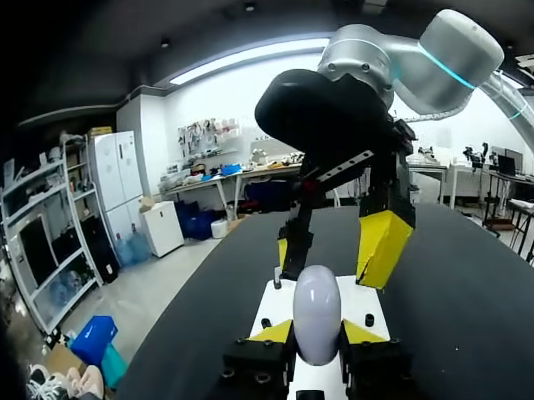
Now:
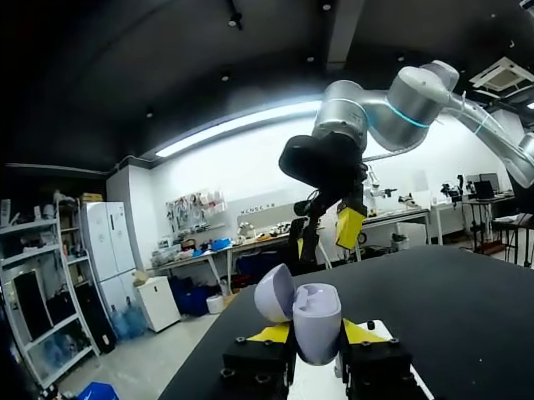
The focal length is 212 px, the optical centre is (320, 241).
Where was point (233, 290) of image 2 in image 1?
[238, 215]
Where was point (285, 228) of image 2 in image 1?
[298, 158]
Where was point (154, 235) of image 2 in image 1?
[164, 160]
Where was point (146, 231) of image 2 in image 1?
[156, 156]
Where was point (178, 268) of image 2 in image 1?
[186, 192]
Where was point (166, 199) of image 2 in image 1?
[179, 125]
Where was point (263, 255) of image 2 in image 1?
[272, 183]
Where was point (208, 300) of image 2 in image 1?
[213, 224]
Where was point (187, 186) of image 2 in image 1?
[201, 112]
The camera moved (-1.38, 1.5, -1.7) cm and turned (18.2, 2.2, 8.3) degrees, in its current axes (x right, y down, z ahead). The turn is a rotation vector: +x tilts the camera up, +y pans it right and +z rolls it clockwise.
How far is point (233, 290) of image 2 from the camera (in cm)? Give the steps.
Same point in image 1: (238, 215)
Lens distortion: too large to triangulate
Depth ≈ 260.4 cm
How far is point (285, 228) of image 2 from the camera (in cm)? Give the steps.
Same point in image 1: (298, 158)
Lens distortion: small
Corrected for the turn = (298, 158) rotated by (-18.2, -2.2, -8.3) degrees = (285, 233)
Parallax in y = 233 − 228 = 5 px, too small to triangulate
Depth ≈ 278.6 cm
